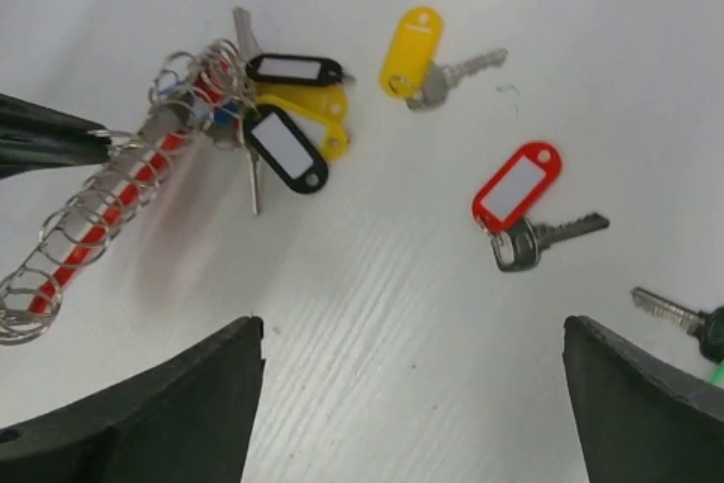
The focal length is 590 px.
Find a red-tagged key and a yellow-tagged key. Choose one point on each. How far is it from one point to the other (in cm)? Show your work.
Red-tagged key: at (530, 172), depth: about 26.6 cm
Yellow-tagged key: at (416, 39), depth: about 28.5 cm
Gap in the image plane: about 8.5 cm
Depth gap = 28.5 - 26.6 = 1.9 cm
Distance = sqrt(gap in the image plane^2 + depth gap^2) = sqrt(8.5^2 + 1.9^2) = 8.7 cm
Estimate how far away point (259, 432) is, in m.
0.276
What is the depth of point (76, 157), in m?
0.214
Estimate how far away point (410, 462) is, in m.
0.261
